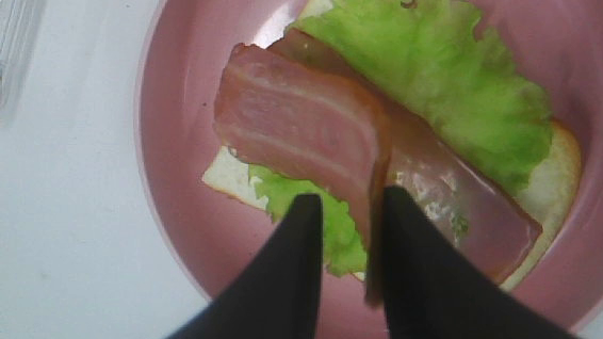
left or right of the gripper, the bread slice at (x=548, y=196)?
right

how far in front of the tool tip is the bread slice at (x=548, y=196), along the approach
around 7.3 centimeters

